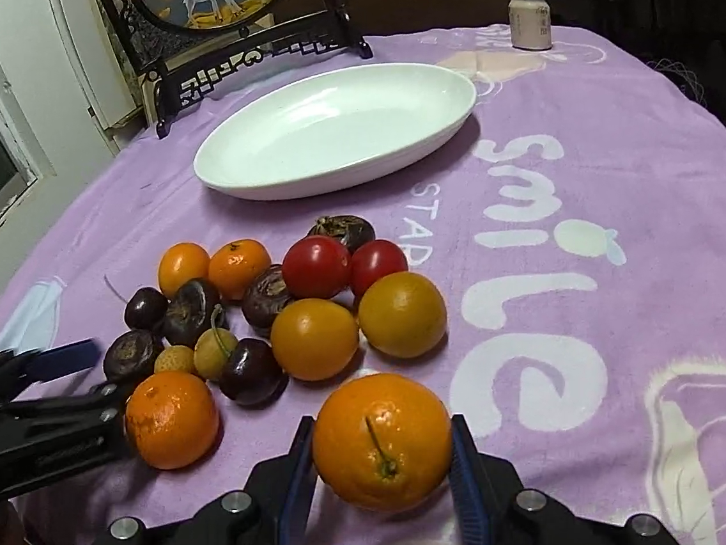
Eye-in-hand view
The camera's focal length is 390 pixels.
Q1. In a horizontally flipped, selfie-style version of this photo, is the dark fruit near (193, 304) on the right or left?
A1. right

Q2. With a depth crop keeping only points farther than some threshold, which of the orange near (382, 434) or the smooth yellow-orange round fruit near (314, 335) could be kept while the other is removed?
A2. the smooth yellow-orange round fruit

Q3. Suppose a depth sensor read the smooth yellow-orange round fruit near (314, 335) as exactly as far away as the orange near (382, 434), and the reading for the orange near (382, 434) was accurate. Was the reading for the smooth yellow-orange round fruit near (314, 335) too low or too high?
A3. too low

